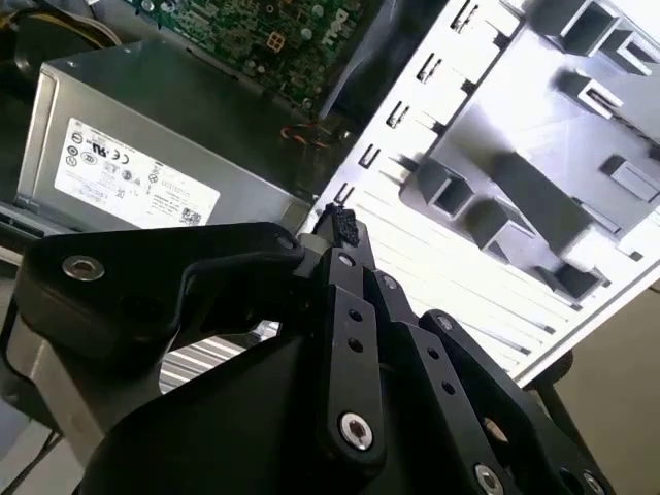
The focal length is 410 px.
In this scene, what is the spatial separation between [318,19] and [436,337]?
0.904 ft

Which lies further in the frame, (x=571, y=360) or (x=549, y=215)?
(x=571, y=360)

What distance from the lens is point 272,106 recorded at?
0.326m

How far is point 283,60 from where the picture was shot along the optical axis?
1.023 ft

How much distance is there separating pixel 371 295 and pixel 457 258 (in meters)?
0.325

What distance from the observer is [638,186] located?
1.183ft

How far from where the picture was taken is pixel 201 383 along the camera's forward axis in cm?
6.7

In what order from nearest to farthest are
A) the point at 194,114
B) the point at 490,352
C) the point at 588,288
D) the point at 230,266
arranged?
the point at 230,266
the point at 194,114
the point at 588,288
the point at 490,352

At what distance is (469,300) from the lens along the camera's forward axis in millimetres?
450

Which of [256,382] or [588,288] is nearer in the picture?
[256,382]

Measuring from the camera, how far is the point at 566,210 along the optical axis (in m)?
0.266

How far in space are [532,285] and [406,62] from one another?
1.147 feet

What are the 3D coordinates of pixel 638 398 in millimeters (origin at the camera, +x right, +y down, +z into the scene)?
(1371, 672, 1786)

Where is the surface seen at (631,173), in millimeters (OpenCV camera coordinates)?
(266, -64, 355)

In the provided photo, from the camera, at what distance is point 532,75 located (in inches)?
12.68

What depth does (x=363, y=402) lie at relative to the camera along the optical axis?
0.069 meters

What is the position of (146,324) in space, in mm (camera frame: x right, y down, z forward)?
(-30, 13, 66)

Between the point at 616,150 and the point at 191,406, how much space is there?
410 mm

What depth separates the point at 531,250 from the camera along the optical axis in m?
0.406

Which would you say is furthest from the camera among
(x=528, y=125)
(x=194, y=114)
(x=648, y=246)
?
(x=648, y=246)

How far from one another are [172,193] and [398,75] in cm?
12.8

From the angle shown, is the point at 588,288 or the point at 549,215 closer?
the point at 549,215

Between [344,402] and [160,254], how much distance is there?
1.85 inches
